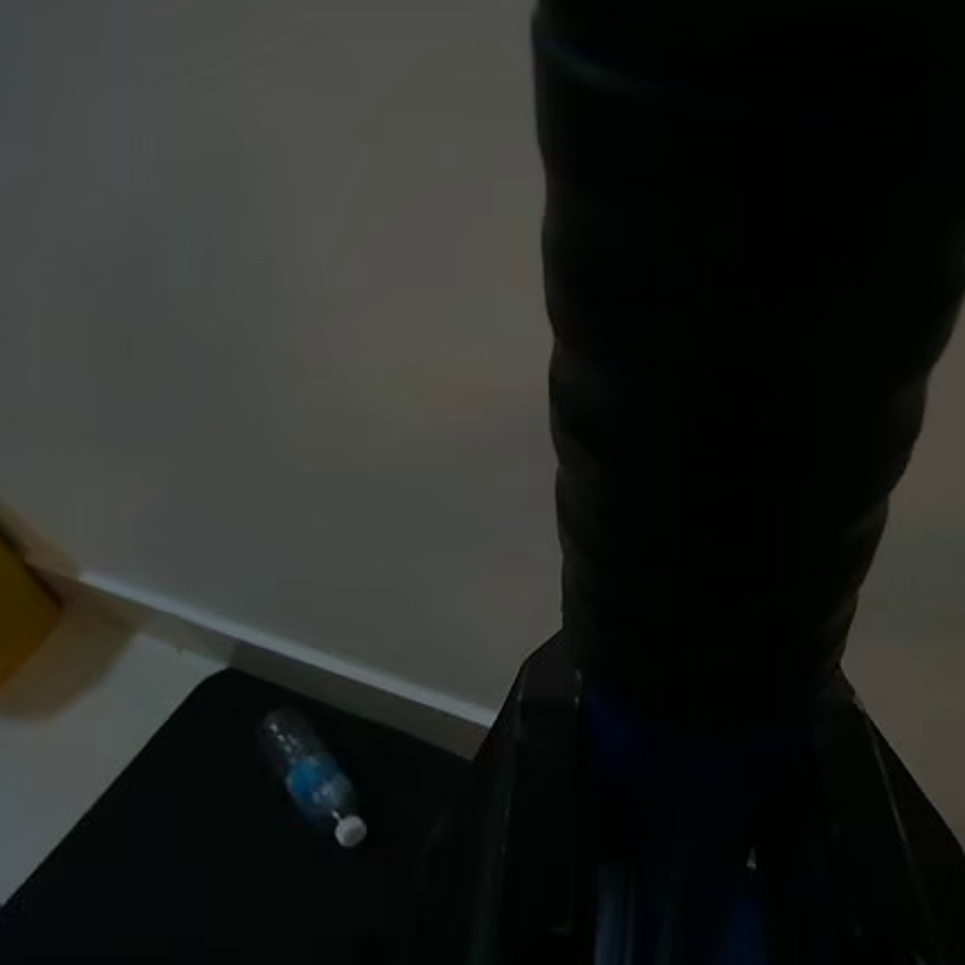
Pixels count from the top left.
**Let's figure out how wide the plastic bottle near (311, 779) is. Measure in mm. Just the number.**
57

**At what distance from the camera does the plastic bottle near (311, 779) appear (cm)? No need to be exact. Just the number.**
95

